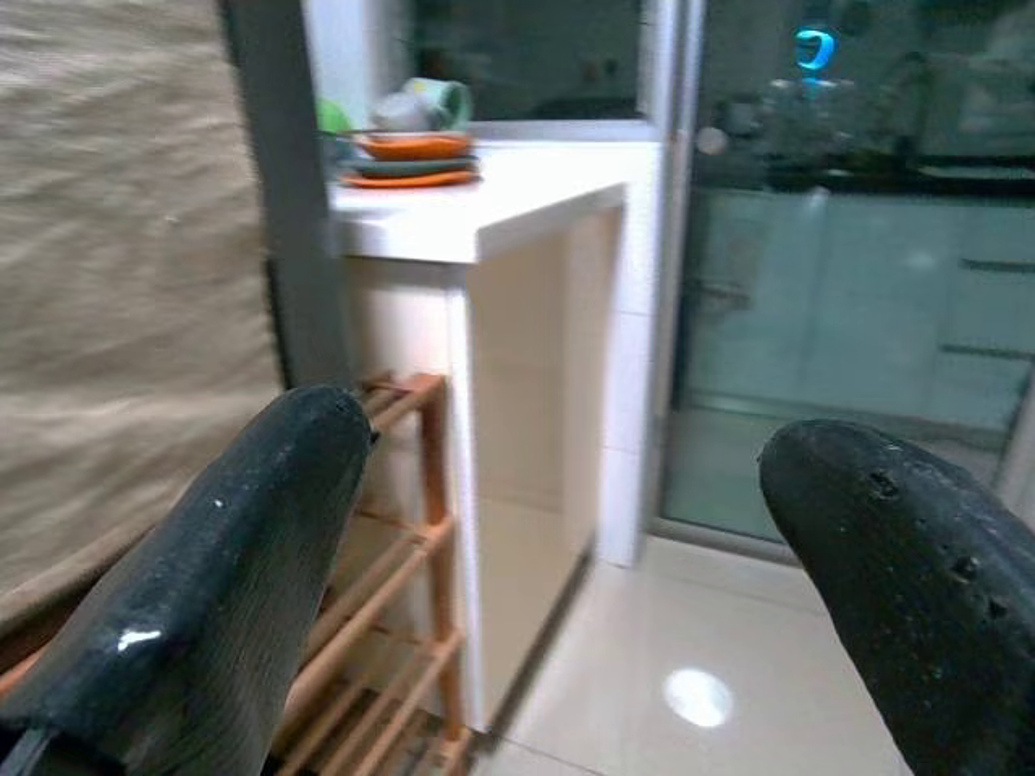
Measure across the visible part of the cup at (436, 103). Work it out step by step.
True size ≈ 6.2 cm
Opposite edges: (435, 124), (439, 82)
Size in the image = √((439 - 435)² + (124 - 82)²) = 42 px
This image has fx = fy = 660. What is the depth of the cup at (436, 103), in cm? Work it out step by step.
Distance from the camera = focal length · true size / size in the image = 660 · 6.2 / 42 = 97.4 cm
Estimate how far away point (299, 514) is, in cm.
7.6
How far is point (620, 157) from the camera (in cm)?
103.9
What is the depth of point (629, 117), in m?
1.051
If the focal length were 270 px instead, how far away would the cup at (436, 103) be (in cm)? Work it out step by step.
Distance from the camera = focal length · true size / size in the image = 270 · 6.2 / 42 = 39.9 cm
